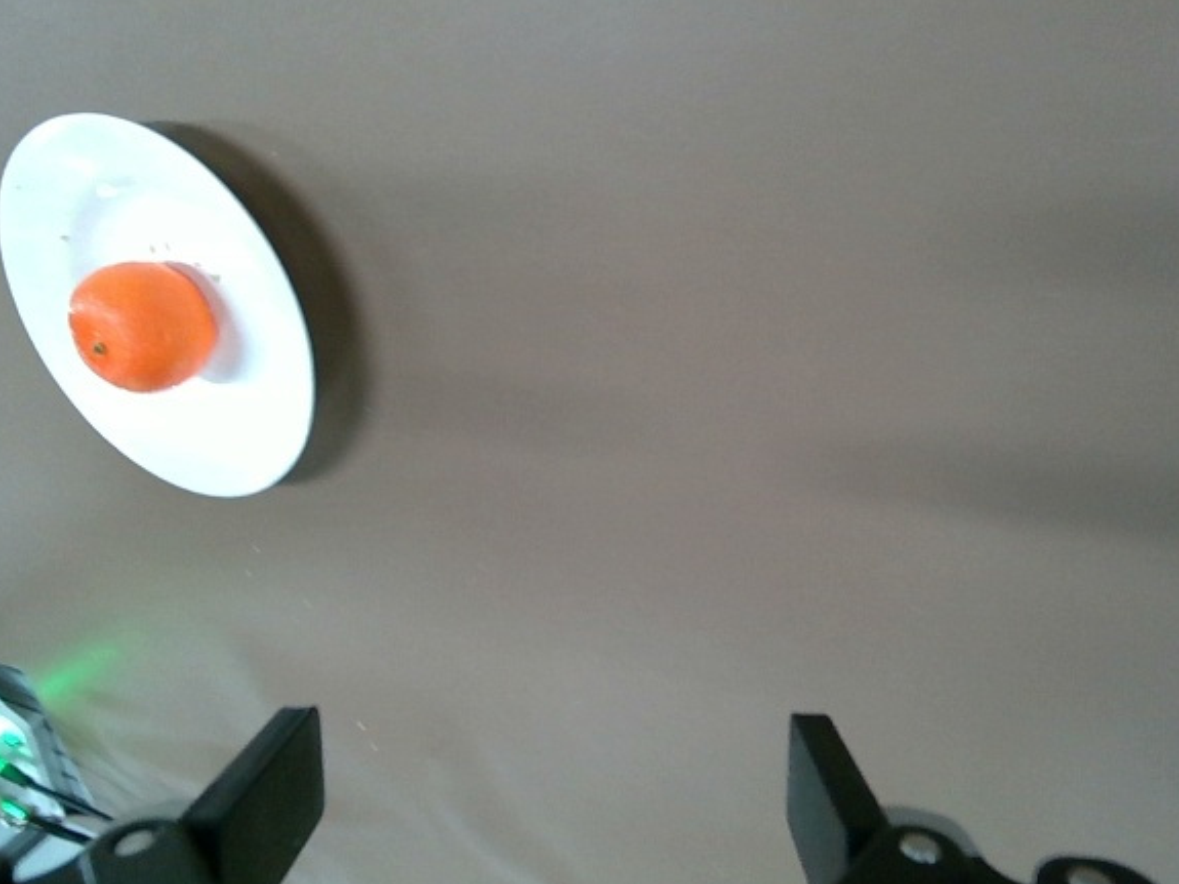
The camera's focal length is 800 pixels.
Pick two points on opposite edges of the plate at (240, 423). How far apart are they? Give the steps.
Actual size ~ 22.3 cm
Edge pixels: (29, 132), (286, 475)
Size in pixels = sqrt((286 - 29)**2 + (475 - 132)**2) = 429 px
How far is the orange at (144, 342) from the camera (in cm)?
44.7
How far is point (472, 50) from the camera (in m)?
0.345
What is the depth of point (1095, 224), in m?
0.289
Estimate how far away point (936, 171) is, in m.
0.301
